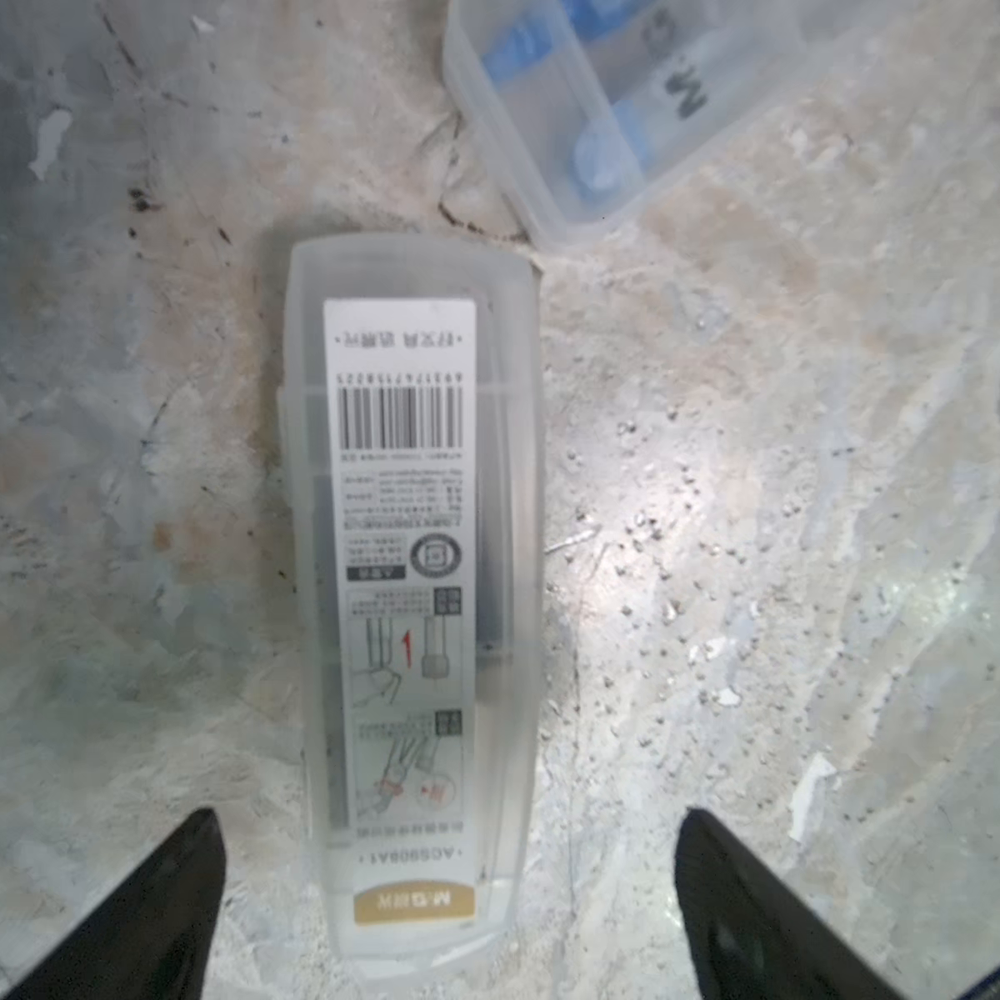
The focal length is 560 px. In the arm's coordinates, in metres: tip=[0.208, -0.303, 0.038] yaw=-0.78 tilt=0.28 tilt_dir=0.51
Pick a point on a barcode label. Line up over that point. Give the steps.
Barcode label: pixel (390, 418)
Where the gripper would land: (446, 788)
Error right in the picture ≈ -0.009 m
Error up in the picture ≈ 0.064 m
Picture right, in the arm's axes = (cos(yaw), sin(yaw)) = (cos(-0.78), sin(-0.78)) = (0.711, -0.703)
Picture up, in the arm's axes = (-sin(yaw), cos(yaw)) = (0.703, 0.711)
Move = error right × picture right + error up × picture up = -0.009 × (0.711, -0.703) + 0.064 × (0.703, 0.711) = (0.039, 0.052) m
Target = tip + move = (0.208, -0.303) + (0.039, 0.052) = (0.247, -0.251) m
Length of the move = √(0.039² + 0.052²) = 0.065 m
Lined up before the move (within 0.02 m)? 0.065 ≥ 0.02, so no
